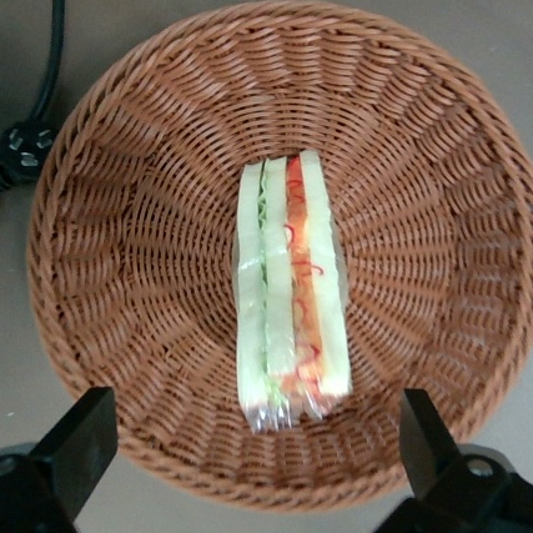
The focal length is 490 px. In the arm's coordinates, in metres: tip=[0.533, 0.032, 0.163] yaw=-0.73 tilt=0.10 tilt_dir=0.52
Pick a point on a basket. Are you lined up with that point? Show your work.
Basket: at (145, 184)
Spot straight below the gripper: (265, 355)
Error right in the image ≈ -0.079 m
Error up in the image ≈ 0.077 m
Image right, in the arm's axes = (cos(yaw), sin(yaw)) = (cos(-0.73), sin(-0.73)) = (0.745, -0.667)
Image up, in the arm's axes = (-sin(yaw), cos(yaw)) = (0.667, 0.745)
Move = error right · image right + error up · image up = -0.079 · (0.745, -0.667) + 0.077 · (0.667, 0.745) = (-0.007, 0.110) m
New position = tip + move = (0.533, 0.032) + (-0.007, 0.110) = (0.526, 0.142) m
Distance to move = √((-0.007)² + 0.110²) = 0.110 m
Lined up (within 0.02 m)? 0.110 ≥ 0.02, so no
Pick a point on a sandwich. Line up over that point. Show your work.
Sandwich: at (291, 290)
Spot straight below the gripper: (265, 355)
Error right in the image ≈ 0.011 m
Error up in the image ≈ 0.023 m
Image right, in the arm's axes = (cos(yaw), sin(yaw)) = (cos(-0.73), sin(-0.73)) = (0.745, -0.667)
Image up, in the arm's axes = (-sin(yaw), cos(yaw)) = (0.667, 0.745)
Move = error right · image right + error up · image up = 0.011 · (0.745, -0.667) + 0.023 · (0.667, 0.745) = (0.024, 0.010) m
New position = tip + move = (0.533, 0.032) + (0.024, 0.010) = (0.557, 0.042) m
Distance to move = √(0.024² + 0.010²) = 0.026 m
Lined up before the move (within 0.02 m)? 0.026 ≥ 0.02, so no
